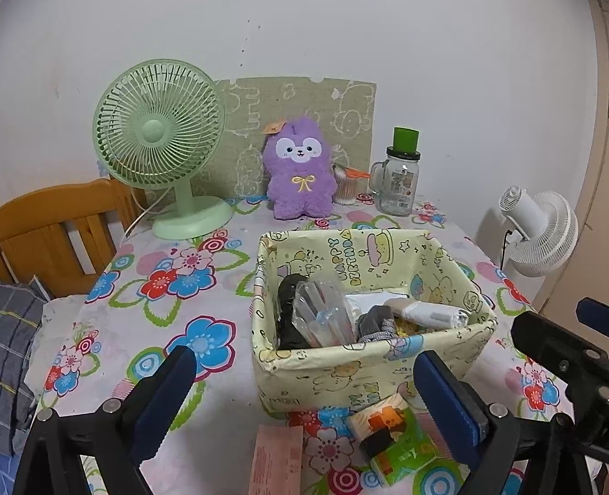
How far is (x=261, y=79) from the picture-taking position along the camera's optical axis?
51.2cm

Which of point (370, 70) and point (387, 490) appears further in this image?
point (370, 70)

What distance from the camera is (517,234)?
63.2cm

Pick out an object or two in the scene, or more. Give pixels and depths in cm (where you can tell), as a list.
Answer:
- small packet (394, 441): 16.5 cm
- green lid (406, 140): 49.3 cm
- clear plastic bag (323, 317)
- green desk fan (163, 139): 34.1 cm
- yellow cartoon-print storage box (372, 364): 17.4 cm
- pink paper slip (276, 472): 15.7 cm

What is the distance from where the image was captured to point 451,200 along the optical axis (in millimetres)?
731

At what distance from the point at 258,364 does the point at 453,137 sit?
747mm

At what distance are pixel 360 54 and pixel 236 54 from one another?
274 mm

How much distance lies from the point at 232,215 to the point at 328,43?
1.454 ft

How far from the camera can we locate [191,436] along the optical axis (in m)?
0.18

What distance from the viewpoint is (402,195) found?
0.54m

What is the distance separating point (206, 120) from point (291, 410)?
1.293 ft

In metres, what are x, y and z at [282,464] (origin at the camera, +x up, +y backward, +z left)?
(-0.168, -0.164, 0.017)

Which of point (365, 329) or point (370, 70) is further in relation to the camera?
point (370, 70)

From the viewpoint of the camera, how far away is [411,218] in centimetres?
56.5

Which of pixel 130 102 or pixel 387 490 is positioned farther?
pixel 130 102

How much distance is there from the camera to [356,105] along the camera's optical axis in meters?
0.57

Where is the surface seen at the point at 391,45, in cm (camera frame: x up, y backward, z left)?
(48.2, -49.2, -20.2)

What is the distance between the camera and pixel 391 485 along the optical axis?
0.15 metres
